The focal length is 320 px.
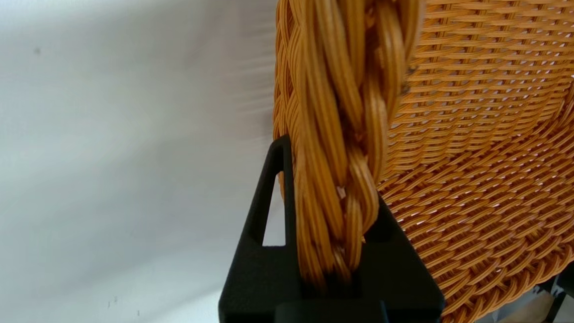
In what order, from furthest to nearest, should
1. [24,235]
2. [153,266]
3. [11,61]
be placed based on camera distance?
[153,266]
[24,235]
[11,61]

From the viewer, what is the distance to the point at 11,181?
14.2cm

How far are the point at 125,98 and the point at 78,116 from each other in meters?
0.022

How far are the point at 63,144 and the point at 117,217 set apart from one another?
0.153 ft

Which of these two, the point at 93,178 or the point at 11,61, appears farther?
the point at 93,178

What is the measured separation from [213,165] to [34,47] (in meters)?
0.094

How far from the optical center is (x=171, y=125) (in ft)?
0.536

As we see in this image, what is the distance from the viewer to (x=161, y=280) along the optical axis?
198 millimetres

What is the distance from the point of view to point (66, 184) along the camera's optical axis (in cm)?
15.3

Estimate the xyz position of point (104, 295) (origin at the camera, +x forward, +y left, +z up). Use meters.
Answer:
(0.185, 0.106, -0.078)

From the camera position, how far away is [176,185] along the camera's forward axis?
0.177 metres

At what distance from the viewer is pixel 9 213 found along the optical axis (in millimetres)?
148

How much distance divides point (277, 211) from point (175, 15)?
0.130 m

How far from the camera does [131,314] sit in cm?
19.9

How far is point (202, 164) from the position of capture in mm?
179

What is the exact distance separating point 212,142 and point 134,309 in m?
0.118

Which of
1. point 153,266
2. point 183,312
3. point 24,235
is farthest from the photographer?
point 183,312

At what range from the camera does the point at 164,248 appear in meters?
0.190

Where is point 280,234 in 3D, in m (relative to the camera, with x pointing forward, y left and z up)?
(0.221, 0.005, -0.050)

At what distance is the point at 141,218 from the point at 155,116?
0.194 feet

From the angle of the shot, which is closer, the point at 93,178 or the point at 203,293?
the point at 93,178

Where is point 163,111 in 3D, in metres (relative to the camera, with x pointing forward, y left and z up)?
(0.159, 0.061, 0.025)

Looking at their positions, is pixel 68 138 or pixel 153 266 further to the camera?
pixel 153 266
